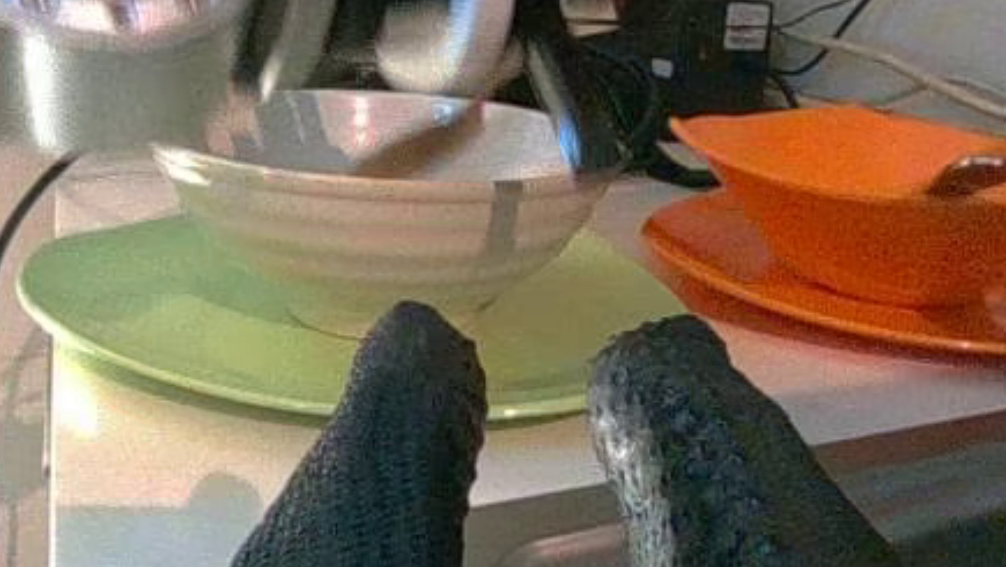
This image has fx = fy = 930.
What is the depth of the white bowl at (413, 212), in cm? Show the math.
Real size: about 12.1 cm
Opposite edges: (188, 212), (590, 212)
Size in the image = 590 - 188 = 402 px
Distance = focal length * real size / size in the image = 930 * 12.1 / 402 = 28.0 cm
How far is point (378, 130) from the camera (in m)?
0.39
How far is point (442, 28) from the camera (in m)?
0.20
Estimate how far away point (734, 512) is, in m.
0.07
